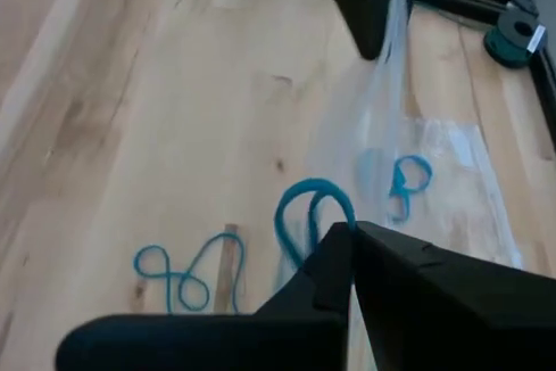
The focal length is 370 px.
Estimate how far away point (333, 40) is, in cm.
40.1
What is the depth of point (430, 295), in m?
0.06
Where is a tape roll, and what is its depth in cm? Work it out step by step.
Pixel: (514, 39)
Endpoints: (495, 60), (533, 17)
Size in pixels = √((533 − 495)² + (60 − 17)²) = 57 px
Actual size ≈ 7.1 cm
Depth = focal length × actual size ÷ size in pixels = 370 × 7.1 ÷ 57 = 46.1 cm
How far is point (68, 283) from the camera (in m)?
0.23
